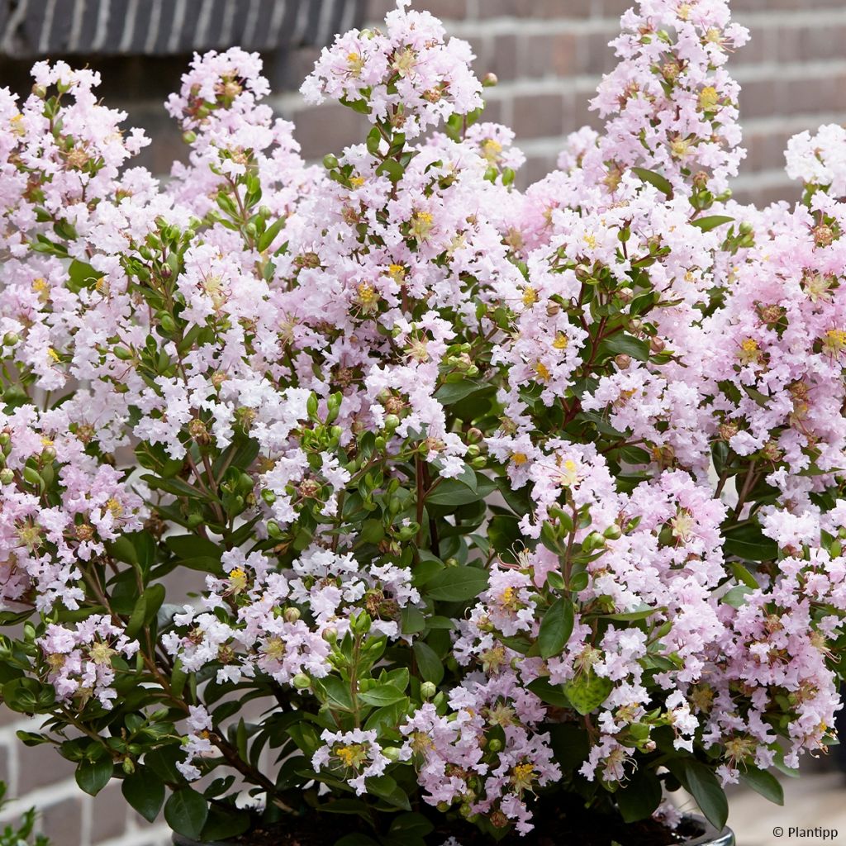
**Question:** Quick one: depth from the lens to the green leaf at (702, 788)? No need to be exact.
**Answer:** That's 49 in.

